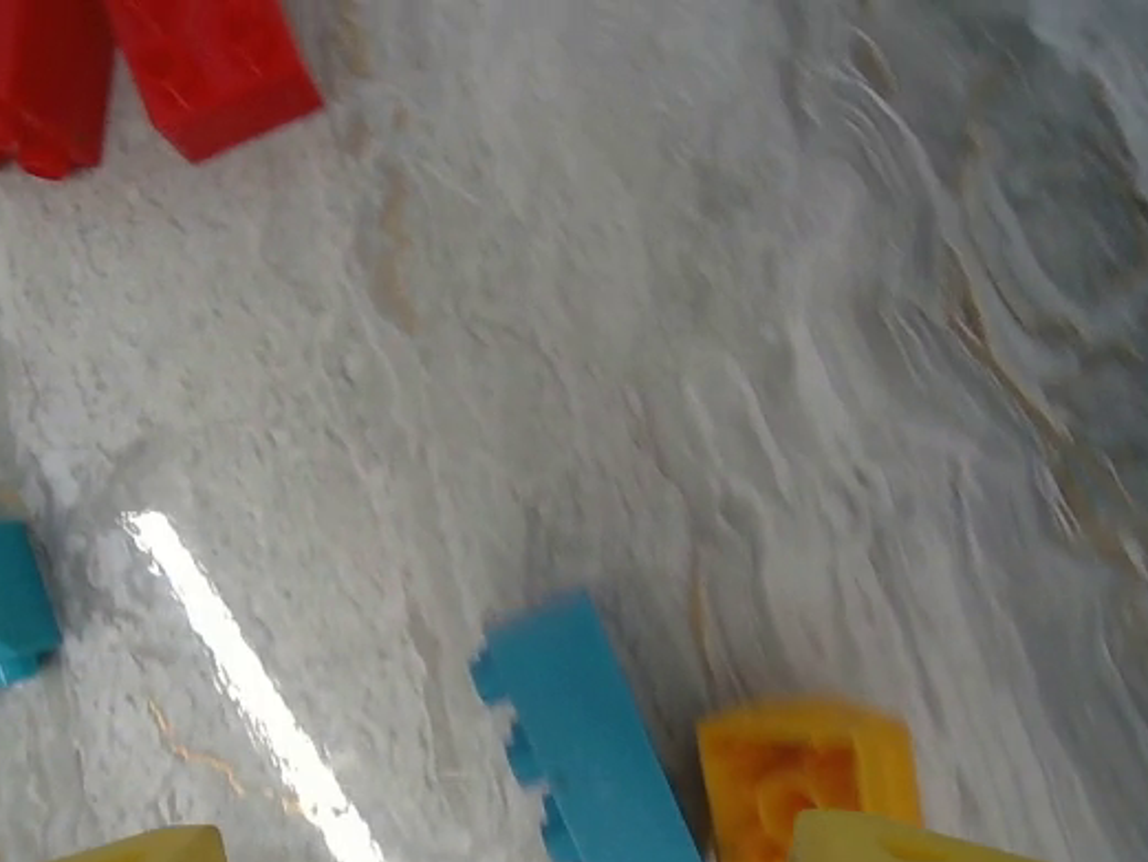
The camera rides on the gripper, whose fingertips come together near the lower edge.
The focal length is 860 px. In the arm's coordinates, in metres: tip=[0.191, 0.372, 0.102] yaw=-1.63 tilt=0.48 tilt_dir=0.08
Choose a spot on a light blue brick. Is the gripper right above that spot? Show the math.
Light blue brick: pixel (593, 805)
Going straight down, the gripper lands at: (528, 748)
Error right in the picture ≈ 0.012 m
Error up in the picture ≈ -0.010 m
Picture right, in the arm's axes = (cos(yaw), sin(yaw)) = (cos(-1.63), sin(-1.63)) = (-0.059, -0.998)
Picture up, in the arm's axes = (-sin(yaw), cos(yaw)) = (0.998, -0.059)
Move = error right · picture right + error up · picture up = 0.012 · (-0.059, -0.998) + (-0.010) · (0.998, -0.059) = (-0.011, -0.011) m
New position = tip + move = (0.191, 0.372) + (-0.011, -0.011) = (0.180, 0.361) m
Distance to move = √((-0.011)² + (-0.011)²) = 0.016 m
Lined up (within 0.02 m)? 0.016 < 0.02, so yes
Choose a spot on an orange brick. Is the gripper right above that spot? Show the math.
Orange brick: pixel (750, 834)
Going straight down, the gripper lands at: (528, 748)
Error right in the picture ≈ 0.040 m
Error up in the picture ≈ -0.019 m
Picture right, in the arm's axes = (cos(yaw), sin(yaw)) = (cos(-1.63), sin(-1.63)) = (-0.059, -0.998)
Picture up, in the arm's axes = (-sin(yaw), cos(yaw)) = (0.998, -0.059)
Move = error right · picture right + error up · picture up = 0.040 · (-0.059, -0.998) + (-0.019) · (0.998, -0.059) = (-0.021, -0.039) m
New position = tip + move = (0.191, 0.372) + (-0.021, -0.039) = (0.170, 0.333) m
Distance to move = √((-0.021)² + (-0.039)²) = 0.044 m
Lined up (within 0.02 m)? 0.044 ≥ 0.02, so no
